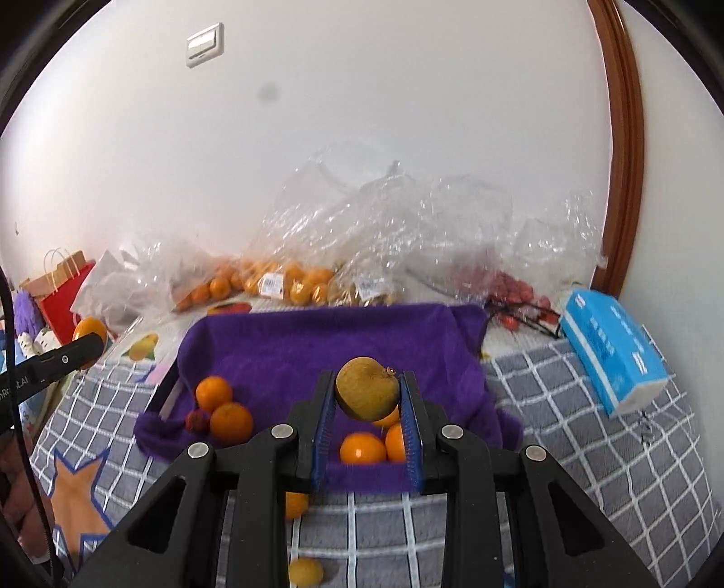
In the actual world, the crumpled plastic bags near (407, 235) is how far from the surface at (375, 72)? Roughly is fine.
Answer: 283 millimeters
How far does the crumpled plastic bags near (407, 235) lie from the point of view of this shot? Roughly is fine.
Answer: 347 millimeters
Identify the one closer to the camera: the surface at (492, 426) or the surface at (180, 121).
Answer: the surface at (492, 426)
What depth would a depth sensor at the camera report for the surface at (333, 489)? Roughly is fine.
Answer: 178 millimeters
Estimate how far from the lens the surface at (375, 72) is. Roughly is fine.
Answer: 322 millimeters
